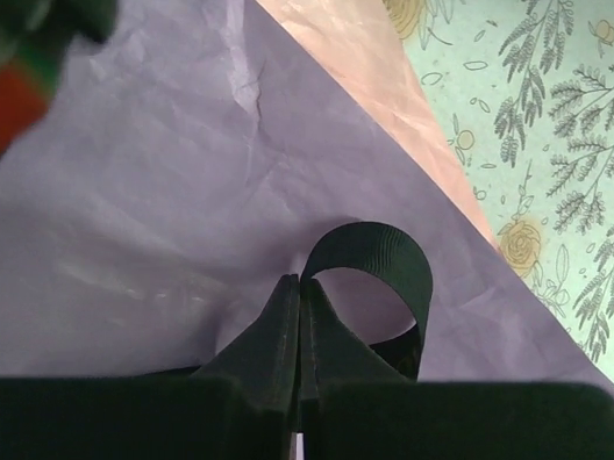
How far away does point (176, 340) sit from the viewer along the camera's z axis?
20.4cm

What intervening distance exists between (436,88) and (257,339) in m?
0.171

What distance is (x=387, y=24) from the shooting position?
0.214 m

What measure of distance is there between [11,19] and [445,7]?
0.222 m

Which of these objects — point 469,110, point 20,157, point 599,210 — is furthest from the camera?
point 599,210

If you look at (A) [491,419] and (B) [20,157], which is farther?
(B) [20,157]

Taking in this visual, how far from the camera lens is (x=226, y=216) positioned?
194mm

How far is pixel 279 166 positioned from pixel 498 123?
11.6 centimetres

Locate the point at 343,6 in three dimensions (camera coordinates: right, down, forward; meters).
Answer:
(0.015, -0.094, 0.207)

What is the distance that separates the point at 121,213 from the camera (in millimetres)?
184

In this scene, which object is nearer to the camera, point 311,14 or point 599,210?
point 311,14

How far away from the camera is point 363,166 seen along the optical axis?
19.9 cm

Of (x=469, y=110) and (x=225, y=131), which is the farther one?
(x=469, y=110)

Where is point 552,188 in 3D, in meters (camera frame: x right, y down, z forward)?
(0.127, -0.021, 0.256)

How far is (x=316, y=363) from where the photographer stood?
84 mm

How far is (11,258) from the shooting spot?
0.578ft

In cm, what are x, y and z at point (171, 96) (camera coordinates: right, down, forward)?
(-5.0, -4.9, 18.4)

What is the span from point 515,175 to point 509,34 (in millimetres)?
68

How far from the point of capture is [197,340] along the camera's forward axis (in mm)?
206

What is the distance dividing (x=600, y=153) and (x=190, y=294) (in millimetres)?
223

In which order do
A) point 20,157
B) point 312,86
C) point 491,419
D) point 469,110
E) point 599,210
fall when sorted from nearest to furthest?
1. point 491,419
2. point 20,157
3. point 312,86
4. point 469,110
5. point 599,210

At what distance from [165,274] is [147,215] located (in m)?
0.025

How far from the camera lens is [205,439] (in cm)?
3.3
